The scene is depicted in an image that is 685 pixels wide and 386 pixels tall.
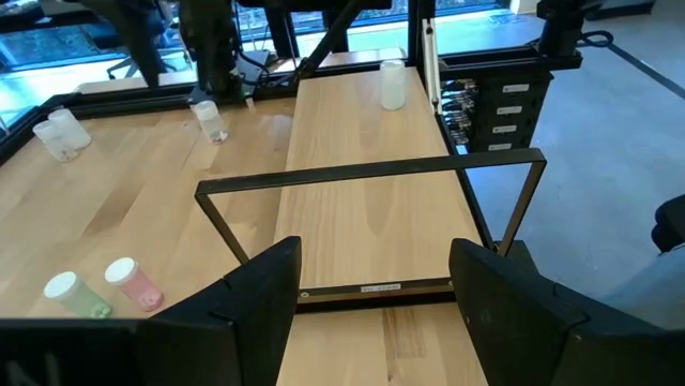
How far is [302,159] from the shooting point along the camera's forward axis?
44.0 cm

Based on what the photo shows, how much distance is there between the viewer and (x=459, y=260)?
99 millimetres

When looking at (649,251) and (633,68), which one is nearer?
(649,251)

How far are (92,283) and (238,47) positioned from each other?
452 millimetres

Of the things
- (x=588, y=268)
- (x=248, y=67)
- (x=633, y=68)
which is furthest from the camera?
(x=633, y=68)

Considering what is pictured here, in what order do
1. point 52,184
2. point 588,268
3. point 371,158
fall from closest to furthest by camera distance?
point 371,158 < point 52,184 < point 588,268

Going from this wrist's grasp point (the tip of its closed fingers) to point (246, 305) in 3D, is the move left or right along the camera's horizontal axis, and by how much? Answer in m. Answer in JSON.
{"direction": "left", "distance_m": 0.029}

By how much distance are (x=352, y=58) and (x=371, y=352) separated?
58.8cm

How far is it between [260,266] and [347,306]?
27.0 centimetres

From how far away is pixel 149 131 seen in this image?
2.050ft

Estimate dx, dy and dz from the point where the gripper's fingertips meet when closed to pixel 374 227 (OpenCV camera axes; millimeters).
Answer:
(18, 13, 238)

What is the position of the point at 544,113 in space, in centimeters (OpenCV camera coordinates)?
(117.2, -48.8, 202.8)

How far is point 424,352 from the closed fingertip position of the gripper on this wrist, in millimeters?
229

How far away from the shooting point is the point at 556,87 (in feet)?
7.325

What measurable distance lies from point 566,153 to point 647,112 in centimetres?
66.8

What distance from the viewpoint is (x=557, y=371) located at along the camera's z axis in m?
0.060

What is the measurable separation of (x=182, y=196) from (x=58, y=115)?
11.49 inches

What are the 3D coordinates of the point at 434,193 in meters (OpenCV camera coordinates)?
(0.095, -0.003, 0.373)

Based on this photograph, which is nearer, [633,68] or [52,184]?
[52,184]

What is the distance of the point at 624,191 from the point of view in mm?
1517

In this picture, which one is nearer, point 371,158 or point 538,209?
point 371,158

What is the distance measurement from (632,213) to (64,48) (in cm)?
443.8

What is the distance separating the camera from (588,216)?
1436mm

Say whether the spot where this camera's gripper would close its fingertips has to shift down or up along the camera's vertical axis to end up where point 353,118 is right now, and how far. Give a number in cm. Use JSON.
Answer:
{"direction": "up", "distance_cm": 13.0}

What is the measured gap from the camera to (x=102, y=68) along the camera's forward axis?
10.560ft

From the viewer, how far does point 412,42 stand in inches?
23.38

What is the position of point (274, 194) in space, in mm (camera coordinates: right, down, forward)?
(-96, -2, 467)
